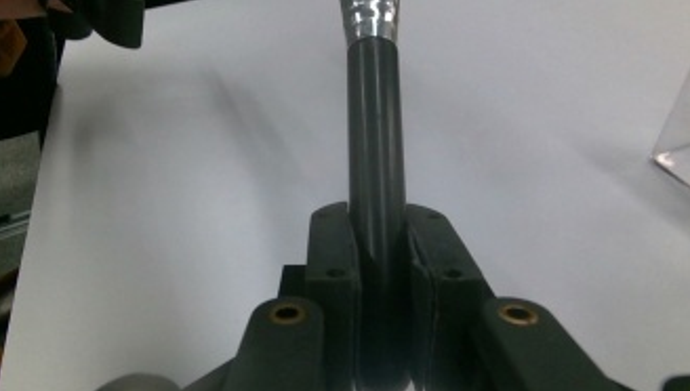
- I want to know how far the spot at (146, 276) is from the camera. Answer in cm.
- The estimated depth of the spot at (146, 276) from the camera is 20.2 centimetres.
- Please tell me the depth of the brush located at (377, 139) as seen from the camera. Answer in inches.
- The brush located at (377, 139) appears at a camera distance of 3.5 inches.
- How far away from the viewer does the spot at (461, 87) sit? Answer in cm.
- Looking through the camera, the spot at (461, 87) is about 30.1 centimetres away.
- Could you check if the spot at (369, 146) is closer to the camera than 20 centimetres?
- Yes
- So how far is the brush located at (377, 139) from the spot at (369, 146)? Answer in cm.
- Measured in 3D, the distance from the brush located at (377, 139) to the spot at (369, 146) is 0.2 centimetres.
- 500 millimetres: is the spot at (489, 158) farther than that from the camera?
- No
